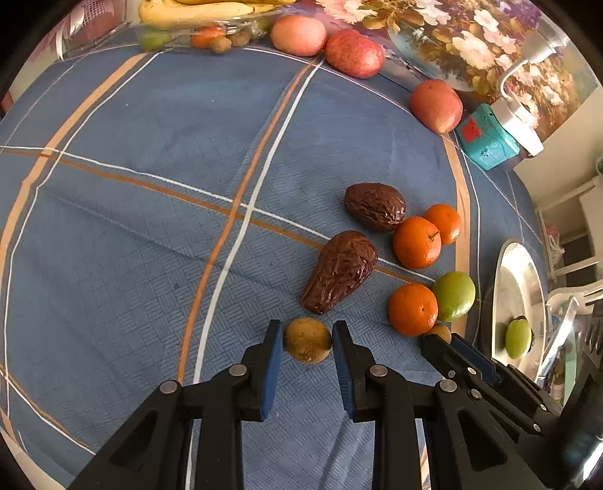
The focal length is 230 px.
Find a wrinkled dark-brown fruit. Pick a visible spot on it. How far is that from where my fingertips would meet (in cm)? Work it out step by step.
Where the fingertips would meet: at (304, 324), depth ~ 13.1 cm
Wrinkled dark-brown fruit: at (339, 271), depth ~ 12.4 cm
Forward = object depth - fingertip depth = 12.4 - 13.1 = -0.7 cm
Right of the fingertips ~ 1.9 cm
Down from the fingertips ~ -3.1 cm
Total distance = sqrt(forward**2 + right**2 + down**2) = sqrt((-0.7)**2 + 1.9**2 + (-3.1)**2) = 3.7 cm
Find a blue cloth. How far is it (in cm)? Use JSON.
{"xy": [151, 226], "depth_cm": 11.7}
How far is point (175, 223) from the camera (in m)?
0.122
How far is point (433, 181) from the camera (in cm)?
19.9
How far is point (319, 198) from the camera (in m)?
0.155
